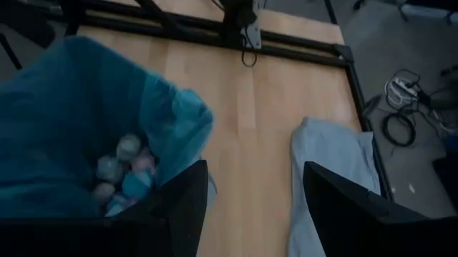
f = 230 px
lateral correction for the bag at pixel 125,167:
left
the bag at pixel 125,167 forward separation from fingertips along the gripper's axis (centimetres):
24.0
